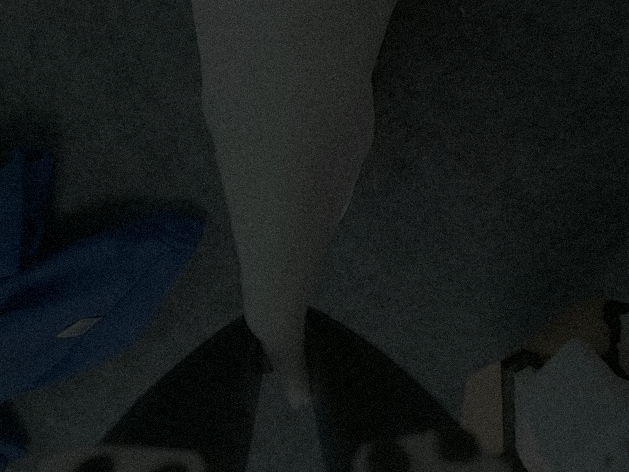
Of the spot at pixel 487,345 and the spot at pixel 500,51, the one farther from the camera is the spot at pixel 487,345.
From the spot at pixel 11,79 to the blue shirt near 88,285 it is 0.10 meters.
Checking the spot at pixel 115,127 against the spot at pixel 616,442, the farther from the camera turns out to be the spot at pixel 115,127.
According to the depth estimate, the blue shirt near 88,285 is 0.20 meters from the camera.
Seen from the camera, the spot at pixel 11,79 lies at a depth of 0.20 meters.
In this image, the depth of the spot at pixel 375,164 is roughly 0.20 meters.
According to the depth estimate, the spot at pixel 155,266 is 0.20 meters from the camera.
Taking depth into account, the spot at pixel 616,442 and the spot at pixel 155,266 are 0.19 meters apart.
